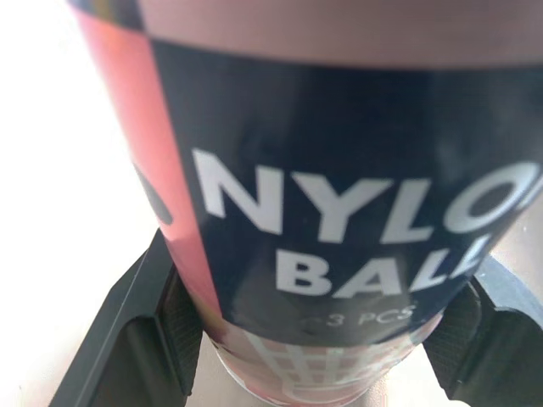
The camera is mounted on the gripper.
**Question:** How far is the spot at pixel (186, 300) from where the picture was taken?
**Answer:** It's about 0.07 m away.

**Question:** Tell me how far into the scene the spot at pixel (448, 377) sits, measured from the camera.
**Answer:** That's 0.07 m.

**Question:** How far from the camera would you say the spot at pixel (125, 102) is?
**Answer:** 0.05 m or so.

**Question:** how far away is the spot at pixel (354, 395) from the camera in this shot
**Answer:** It's 0.08 m away.

